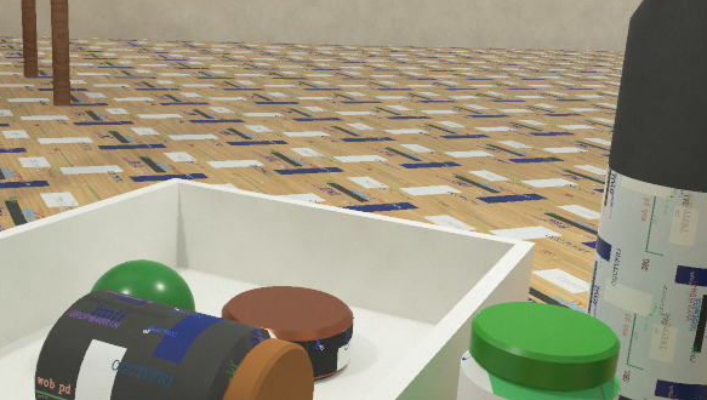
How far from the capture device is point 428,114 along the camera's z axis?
64.98 inches

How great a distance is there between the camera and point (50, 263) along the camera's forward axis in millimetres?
576

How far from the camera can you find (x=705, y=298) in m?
0.431

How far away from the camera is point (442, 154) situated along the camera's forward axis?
127.7 cm

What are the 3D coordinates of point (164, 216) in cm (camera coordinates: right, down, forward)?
(-15.1, 1.3, 68.9)

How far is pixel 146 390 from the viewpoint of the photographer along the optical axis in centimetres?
38.6

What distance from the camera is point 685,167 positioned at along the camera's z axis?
420 millimetres

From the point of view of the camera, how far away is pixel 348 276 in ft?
2.142

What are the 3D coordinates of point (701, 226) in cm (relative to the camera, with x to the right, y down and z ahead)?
(16.9, 1.3, 42.3)

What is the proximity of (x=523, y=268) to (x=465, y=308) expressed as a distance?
0.118 m

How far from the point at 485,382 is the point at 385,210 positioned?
0.610 metres

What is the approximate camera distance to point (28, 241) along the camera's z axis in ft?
1.817

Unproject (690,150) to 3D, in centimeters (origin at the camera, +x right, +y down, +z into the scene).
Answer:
(16.2, -2.3, 41.8)

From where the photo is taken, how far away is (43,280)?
0.572 meters
